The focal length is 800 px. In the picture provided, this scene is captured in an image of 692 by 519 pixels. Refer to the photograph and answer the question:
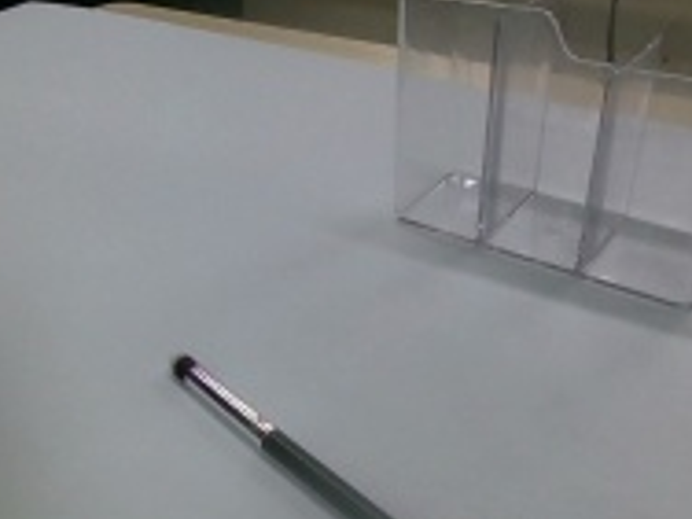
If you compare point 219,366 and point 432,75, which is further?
point 432,75

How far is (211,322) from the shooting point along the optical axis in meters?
0.294

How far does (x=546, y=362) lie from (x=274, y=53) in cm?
35.6

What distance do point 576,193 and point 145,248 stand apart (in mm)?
175

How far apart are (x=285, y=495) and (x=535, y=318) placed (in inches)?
4.71

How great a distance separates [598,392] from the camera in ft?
0.865

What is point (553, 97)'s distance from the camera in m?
0.289

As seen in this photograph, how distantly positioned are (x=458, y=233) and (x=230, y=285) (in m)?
0.099

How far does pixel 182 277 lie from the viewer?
1.048ft

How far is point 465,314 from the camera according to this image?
30.0cm

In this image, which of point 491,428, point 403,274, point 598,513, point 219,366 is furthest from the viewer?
point 403,274

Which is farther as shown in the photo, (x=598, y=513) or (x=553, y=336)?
(x=553, y=336)

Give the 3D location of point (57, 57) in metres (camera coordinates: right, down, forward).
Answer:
(-0.211, -0.148, 0.564)

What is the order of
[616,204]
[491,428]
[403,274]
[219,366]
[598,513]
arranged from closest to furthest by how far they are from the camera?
[598,513]
[491,428]
[219,366]
[616,204]
[403,274]

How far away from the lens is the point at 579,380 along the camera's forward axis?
0.268m

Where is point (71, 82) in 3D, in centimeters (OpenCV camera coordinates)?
(-18.3, -11.8, 51.8)

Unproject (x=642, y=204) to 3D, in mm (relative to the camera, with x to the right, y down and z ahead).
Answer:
(103, -19, 290)

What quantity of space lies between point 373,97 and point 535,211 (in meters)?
0.196

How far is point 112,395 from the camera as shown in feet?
0.853

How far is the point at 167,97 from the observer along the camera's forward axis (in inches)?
19.27

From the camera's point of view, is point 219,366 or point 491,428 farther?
point 219,366

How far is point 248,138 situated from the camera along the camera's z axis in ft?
1.435

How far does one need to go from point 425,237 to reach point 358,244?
29 millimetres
